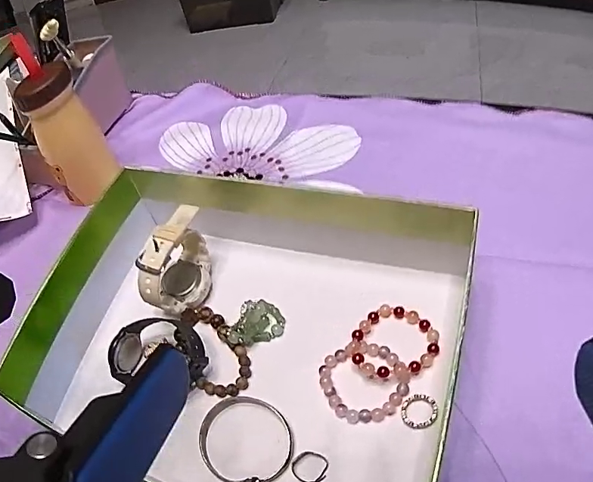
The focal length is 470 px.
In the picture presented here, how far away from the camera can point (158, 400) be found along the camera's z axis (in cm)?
10.2

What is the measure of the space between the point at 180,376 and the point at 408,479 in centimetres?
19.0

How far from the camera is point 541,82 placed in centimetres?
116.8

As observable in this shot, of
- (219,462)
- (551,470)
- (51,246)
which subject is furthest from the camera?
(51,246)

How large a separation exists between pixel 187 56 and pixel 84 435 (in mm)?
1709

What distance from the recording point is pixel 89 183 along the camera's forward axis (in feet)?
1.45

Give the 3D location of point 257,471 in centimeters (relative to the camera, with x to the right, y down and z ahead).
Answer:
(-2.9, 14.2, 26.4)

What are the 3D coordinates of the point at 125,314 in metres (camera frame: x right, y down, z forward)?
(-0.140, 0.060, 0.359)

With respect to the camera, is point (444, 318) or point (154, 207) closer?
point (444, 318)

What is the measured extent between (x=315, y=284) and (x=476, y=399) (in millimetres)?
141

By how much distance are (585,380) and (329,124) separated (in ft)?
1.32

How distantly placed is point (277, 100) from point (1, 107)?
34.0cm

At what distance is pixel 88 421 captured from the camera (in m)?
0.08

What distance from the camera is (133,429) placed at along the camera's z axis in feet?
0.29

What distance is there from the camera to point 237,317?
33.8 cm

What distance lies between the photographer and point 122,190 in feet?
1.19

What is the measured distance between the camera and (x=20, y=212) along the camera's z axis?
43.0cm

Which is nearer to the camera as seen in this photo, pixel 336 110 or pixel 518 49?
pixel 336 110

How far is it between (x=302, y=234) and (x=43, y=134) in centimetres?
27.4

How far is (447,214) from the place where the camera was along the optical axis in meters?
0.28

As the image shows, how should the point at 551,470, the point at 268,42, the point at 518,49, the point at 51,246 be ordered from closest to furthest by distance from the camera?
the point at 551,470 → the point at 51,246 → the point at 518,49 → the point at 268,42

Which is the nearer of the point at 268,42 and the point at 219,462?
the point at 219,462

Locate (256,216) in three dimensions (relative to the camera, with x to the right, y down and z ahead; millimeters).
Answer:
(-30, -18, 345)
